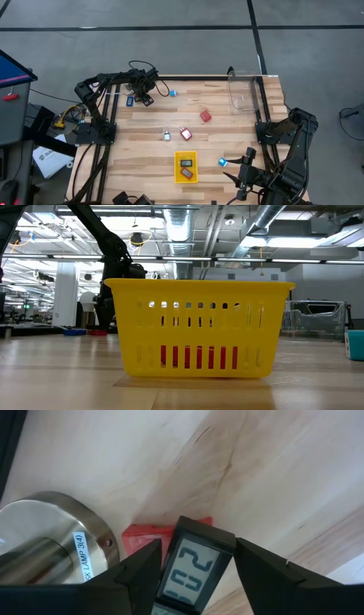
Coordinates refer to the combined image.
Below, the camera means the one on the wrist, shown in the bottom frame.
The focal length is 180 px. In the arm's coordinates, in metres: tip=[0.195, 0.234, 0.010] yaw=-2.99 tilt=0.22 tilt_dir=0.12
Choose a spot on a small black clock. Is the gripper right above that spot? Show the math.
Small black clock: at (190, 570)
Where the gripper would land: (200, 546)
Error right in the picture ≈ -0.003 m
Error up in the picture ≈ -0.007 m
Picture right, in the arm's axes = (cos(yaw), sin(yaw)) = (cos(-2.99), sin(-2.99)) = (-0.989, -0.151)
Picture up, in the arm's axes = (-sin(yaw), cos(yaw)) = (0.151, -0.989)
Move = error right * picture right + error up * picture up = -0.003 * (-0.989, -0.151) + (-0.007) * (0.151, -0.989) = (0.002, 0.007) m
Target = tip + move = (0.195, 0.234) + (0.002, 0.007) = (0.197, 0.241) m
Distance to move = sqrt(0.002^2 + 0.007^2) = 0.007 m
Lined up (within 0.02 m)? 0.007 < 0.02, so yes
